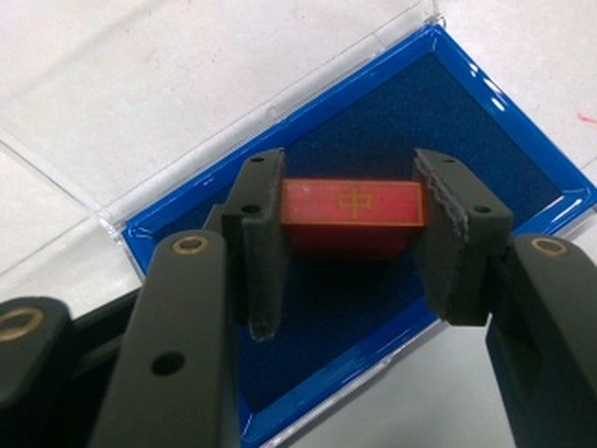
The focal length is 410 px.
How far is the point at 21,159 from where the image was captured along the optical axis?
0.17m

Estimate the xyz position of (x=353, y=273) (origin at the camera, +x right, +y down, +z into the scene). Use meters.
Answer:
(0.017, 0.015, 0.125)

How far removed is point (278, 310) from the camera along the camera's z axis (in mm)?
90

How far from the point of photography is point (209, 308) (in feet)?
0.20

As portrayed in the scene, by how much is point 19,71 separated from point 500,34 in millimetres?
203

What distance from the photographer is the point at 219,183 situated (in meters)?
0.14

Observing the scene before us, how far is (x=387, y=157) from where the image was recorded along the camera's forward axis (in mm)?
133

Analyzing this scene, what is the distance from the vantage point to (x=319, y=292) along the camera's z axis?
0.410ft

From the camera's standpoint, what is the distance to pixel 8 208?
166 millimetres

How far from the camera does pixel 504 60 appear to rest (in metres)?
0.15

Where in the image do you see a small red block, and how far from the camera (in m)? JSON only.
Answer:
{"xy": [349, 206], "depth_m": 0.100}

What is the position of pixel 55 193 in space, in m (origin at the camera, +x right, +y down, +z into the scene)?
(-0.096, -0.012, 0.165)

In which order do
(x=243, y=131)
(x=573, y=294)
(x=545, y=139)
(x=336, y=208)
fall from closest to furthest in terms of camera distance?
(x=573, y=294)
(x=336, y=208)
(x=545, y=139)
(x=243, y=131)

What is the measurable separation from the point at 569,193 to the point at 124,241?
14.3 cm

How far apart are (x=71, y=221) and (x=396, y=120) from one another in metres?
0.13

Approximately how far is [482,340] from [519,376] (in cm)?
6.1

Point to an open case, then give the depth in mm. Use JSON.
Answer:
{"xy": [485, 140], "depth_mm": 129}

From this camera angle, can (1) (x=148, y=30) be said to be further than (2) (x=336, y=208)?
Yes

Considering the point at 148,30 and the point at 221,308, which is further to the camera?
the point at 148,30
